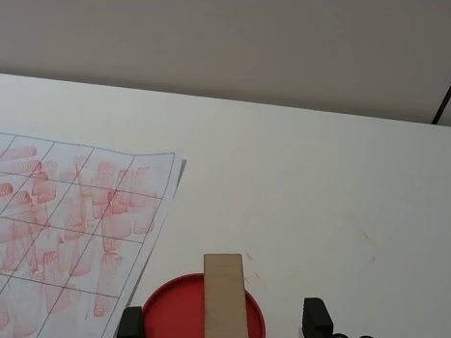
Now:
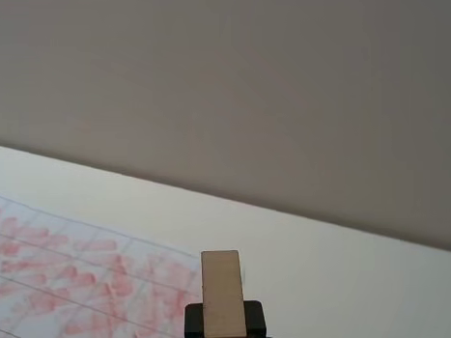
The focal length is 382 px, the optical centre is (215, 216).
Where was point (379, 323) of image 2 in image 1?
[331, 200]
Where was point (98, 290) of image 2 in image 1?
[17, 199]
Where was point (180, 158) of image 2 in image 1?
[102, 50]
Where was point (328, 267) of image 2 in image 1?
[276, 149]
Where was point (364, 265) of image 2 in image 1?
[315, 143]
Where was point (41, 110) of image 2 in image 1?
out of view
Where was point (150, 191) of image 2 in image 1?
[74, 93]
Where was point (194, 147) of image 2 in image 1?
[116, 32]
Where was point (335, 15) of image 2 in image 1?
out of view
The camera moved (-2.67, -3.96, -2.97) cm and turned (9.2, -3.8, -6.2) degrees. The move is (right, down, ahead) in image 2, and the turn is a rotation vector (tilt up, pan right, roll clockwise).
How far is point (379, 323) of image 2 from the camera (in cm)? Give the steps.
Match in image 1: (331, 200)
Lens distortion: small
Without the rotation = (331, 200) rotated by (-9.2, 3.8, 6.2) degrees = (358, 276)
Disparity in y = 276 - 323 = -47 px
Pixels from centre = 276 - 216 = 60 px
Depth = (focal length * move down - pixels from centre * move ahead) / disparity = (382 * (-3.96) - 60 * (-2.97)) / (-47) = (-1512.72 - (-178.2)) / (-47) = -1334.52 / (-47) = 28.4 cm
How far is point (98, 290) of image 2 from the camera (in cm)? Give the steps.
Match in image 1: (17, 199)
Lens distortion: small
Without the rotation = (17, 199) rotated by (-9.2, 3.8, 6.2) degrees = (47, 241)
Disparity in x = 47 - 98 = -51 px
Pixels from centre = 47 - 215 = -168 px
Depth = (focal length * move right - pixels from centre * move ahead) / disparity = (382 * (-2.67) - (-168) * (-2.97)) / (-51) = (-1019.94 - 498.96) / (-51) = -1518.9 / (-51) = 29.8 cm
